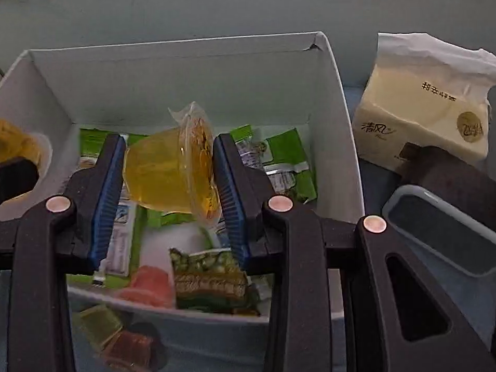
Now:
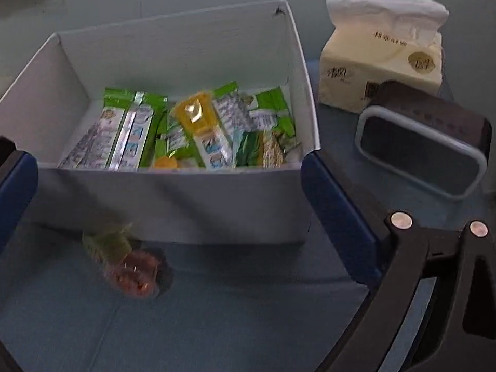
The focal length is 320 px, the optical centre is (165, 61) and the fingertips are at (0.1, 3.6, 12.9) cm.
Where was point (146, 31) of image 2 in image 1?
[141, 56]
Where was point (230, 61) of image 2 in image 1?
[245, 95]
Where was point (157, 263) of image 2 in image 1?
[151, 341]
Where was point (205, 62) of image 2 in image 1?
[213, 96]
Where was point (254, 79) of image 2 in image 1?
[269, 118]
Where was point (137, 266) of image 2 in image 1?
[127, 358]
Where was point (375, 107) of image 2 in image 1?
[416, 186]
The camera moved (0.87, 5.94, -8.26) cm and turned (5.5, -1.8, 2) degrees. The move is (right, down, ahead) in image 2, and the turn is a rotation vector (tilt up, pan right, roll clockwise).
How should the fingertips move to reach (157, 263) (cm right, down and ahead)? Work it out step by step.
Match in image 1: (151, 341)
Lens distortion: too large to triangulate
Estimated depth ≈ 23.1 cm
Right of the camera ≈ -0.7 cm
Down from the camera ≈ 17.0 cm
From the fingertips = (right, down, depth) - fingertips = (-0.7, 17.0, 23.1) - (0.1, 3.6, 12.9) = (-0.8, 13.4, 10.2) cm
Would the fingertips close on that exact spot? no
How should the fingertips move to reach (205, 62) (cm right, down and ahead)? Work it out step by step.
Match in image 1: (213, 96)
Lens distortion: small
Corrected for the turn = (213, 96) rotated by (-5.5, 1.8, -2) degrees = (226, 126)
Parallax in y = 126 - 62 = 64 px
Pixels from centre = 126 - 61 = 65 px
Depth = (focal length · move down - pixels from centre · move ahead) / parallax = (320 · 5.94 - 65 · (-8.26)) / 64 = (1900.8 - (-536.9)) / 64 = 2437.7 / 64 = 38.1 cm
Right of the camera = (x - centre x) · depth / focal length = (205 - 165) · 38.1 / 320 = 4.8 cm
Down from the camera = (y - centre y) · depth / focal length = (62 - 61) · 38.1 / 320 = 0.1 cm
From the fingertips = (right, down, depth) - fingertips = (4.8, 0.1, 38.1) - (0.1, 3.6, 12.9) = (4.7, -3.5, 25.2) cm
Would the fingertips close on that exact spot? no
